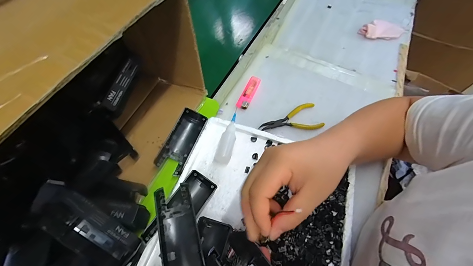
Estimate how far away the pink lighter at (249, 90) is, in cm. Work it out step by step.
Edges: (257, 77), (240, 108)
Physical size across the line of sight ≈ 7.0 cm
Size in pixels = √((257 - 240)² + (108 - 77)²) = 35 px
Focal length ≈ 220 px
Distance = focal length · physical size / size in pixels = 220 · 7.0 / 35 = 44.0 cm
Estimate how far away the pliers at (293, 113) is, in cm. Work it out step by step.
Edges: (259, 126), (324, 124)
Physical size across the line of sight ≈ 12.1 cm
Size in pixels = √((324 - 259)² + (126 - 124)²) = 65 px
Distance = focal length · physical size / size in pixels = 220 · 12.1 / 65 = 41.0 cm
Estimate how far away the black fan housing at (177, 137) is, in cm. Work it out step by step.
Edges: (188, 107), (158, 166)
Physical size across the line of sight ≈ 10.8 cm
Size in pixels = √((188 - 158)² + (166 - 107)²) = 66 px
Distance = focal length · physical size / size in pixels = 220 · 10.8 / 66 = 36.0 cm
